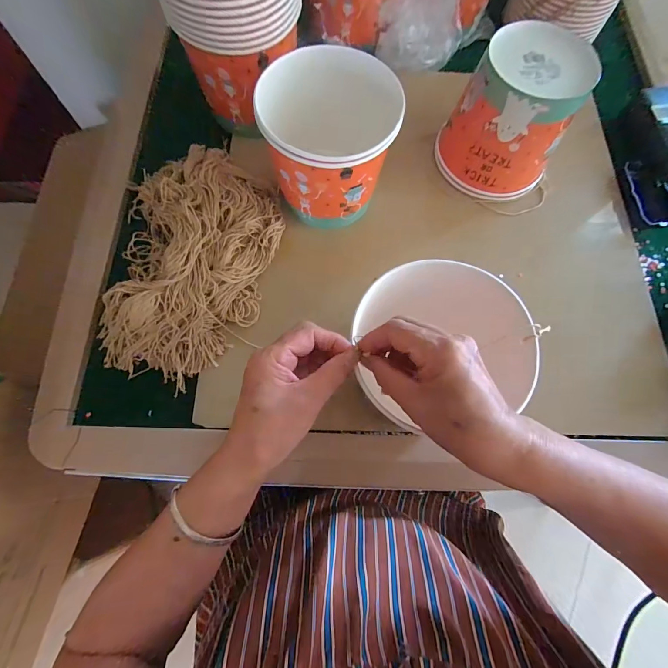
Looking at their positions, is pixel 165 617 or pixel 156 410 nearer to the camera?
pixel 165 617

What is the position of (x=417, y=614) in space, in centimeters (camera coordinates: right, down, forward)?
(6.8, 22.8, 28.0)

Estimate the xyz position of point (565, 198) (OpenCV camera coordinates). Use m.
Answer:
(0.341, -0.200, 0.507)

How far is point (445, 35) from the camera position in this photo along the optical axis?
56.4 cm

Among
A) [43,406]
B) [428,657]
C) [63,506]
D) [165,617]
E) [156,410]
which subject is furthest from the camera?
[63,506]

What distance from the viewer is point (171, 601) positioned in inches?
10.63

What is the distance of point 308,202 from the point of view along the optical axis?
429 mm

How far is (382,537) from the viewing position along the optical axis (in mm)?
360

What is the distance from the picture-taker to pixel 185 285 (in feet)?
1.330

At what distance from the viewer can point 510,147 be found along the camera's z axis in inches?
17.14

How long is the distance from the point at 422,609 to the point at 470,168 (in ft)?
1.672

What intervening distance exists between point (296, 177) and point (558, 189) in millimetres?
397

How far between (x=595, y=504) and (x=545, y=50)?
0.499 m

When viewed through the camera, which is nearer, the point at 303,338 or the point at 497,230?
the point at 303,338

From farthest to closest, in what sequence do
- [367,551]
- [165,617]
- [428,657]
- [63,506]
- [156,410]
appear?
[63,506] → [156,410] → [367,551] → [165,617] → [428,657]

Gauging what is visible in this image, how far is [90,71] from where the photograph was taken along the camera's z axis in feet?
3.189

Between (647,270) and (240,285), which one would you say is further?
(647,270)

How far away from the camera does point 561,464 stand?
0.711ft

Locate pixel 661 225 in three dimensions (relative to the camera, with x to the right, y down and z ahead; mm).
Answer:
(460, -152, 483)

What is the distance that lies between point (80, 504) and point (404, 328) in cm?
67.5

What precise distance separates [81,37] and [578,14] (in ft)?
3.814

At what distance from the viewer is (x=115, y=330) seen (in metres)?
0.407

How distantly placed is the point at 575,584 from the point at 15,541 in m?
1.069
